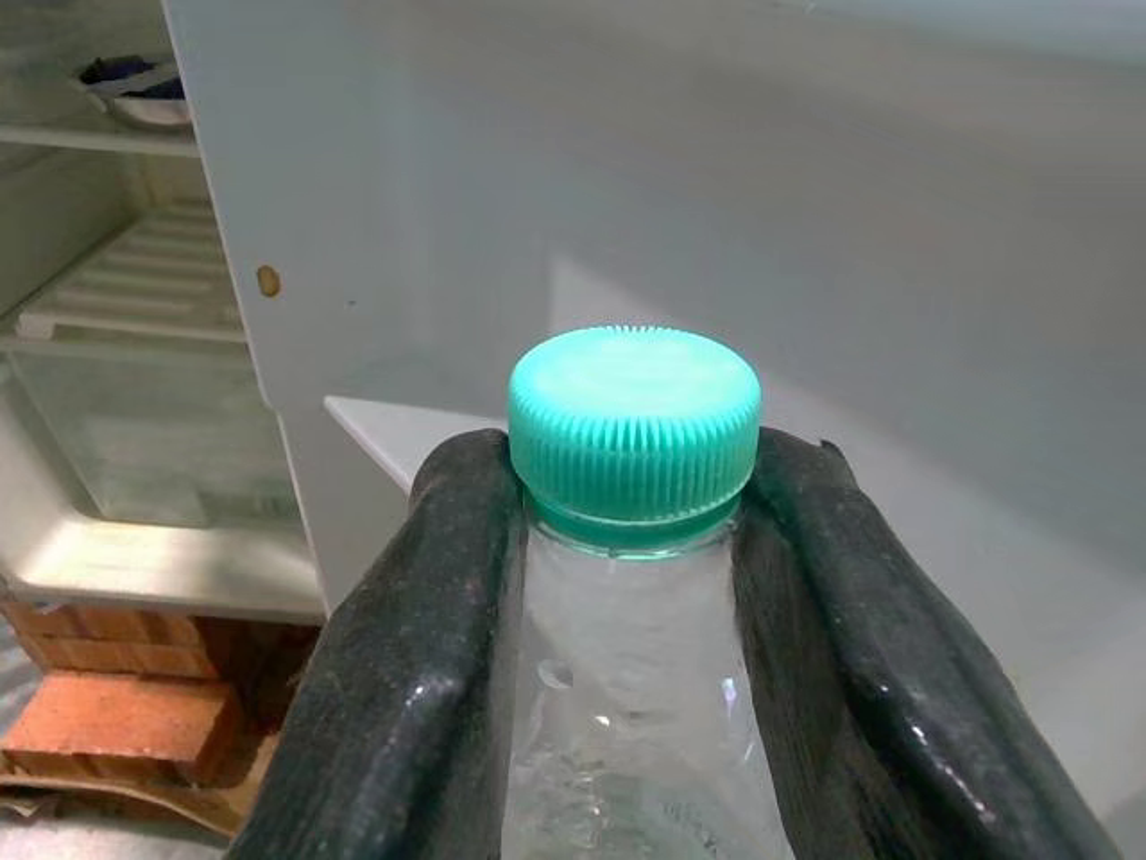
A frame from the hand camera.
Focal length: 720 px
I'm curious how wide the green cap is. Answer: roughly 28 mm
